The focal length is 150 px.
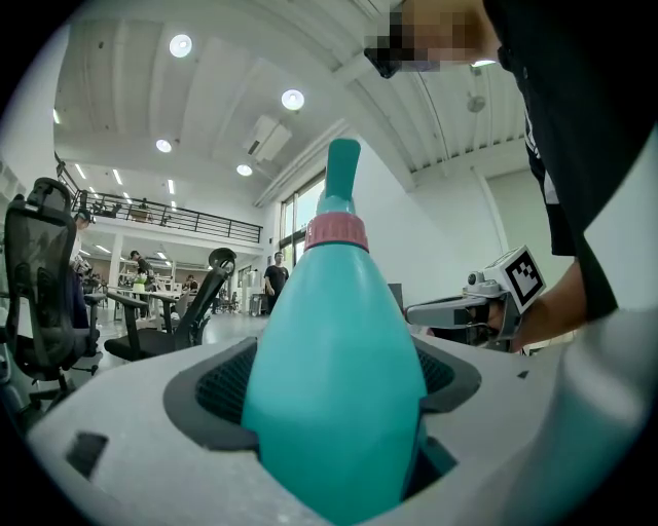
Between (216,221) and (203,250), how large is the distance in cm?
112.4

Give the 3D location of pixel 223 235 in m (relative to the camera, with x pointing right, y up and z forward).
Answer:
(-3.792, 0.930, 4.916)

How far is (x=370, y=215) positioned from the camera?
2778 millimetres

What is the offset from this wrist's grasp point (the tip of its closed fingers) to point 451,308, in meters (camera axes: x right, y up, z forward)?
(0.133, -0.001, 0.039)

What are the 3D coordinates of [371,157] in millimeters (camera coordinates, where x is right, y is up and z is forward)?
(875, 2178, 2846)

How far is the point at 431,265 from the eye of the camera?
6.598 feet

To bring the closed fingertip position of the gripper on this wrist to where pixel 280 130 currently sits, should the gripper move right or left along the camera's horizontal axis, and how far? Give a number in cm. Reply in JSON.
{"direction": "left", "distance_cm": 136.1}

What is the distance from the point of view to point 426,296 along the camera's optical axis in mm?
2002

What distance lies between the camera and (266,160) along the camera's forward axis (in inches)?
183.90

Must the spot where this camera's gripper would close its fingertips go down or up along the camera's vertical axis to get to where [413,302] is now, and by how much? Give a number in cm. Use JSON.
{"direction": "down", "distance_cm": 55.5}

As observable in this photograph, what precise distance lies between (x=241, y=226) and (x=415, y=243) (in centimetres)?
579.0

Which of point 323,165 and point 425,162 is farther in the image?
point 323,165

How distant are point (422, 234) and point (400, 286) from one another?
0.86 m

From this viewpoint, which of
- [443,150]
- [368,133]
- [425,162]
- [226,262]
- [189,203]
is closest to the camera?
[226,262]

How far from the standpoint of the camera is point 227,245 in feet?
16.05

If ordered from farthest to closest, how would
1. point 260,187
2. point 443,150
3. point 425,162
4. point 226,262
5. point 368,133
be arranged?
1. point 260,187
2. point 425,162
3. point 443,150
4. point 368,133
5. point 226,262

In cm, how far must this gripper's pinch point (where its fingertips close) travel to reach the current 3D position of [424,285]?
238.6

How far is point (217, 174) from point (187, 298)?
547.4cm

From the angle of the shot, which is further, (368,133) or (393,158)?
(393,158)

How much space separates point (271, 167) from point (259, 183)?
3.103 feet

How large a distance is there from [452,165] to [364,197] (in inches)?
64.83

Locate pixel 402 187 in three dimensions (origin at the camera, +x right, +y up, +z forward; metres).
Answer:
(1.249, 1.278, 2.389)

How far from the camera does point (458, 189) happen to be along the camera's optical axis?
1.77 m

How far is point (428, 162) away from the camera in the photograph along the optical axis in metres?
1.95

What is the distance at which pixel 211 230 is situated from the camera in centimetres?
461.4

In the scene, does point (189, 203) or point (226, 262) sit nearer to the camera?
point (226, 262)

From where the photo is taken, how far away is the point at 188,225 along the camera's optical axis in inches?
159.58
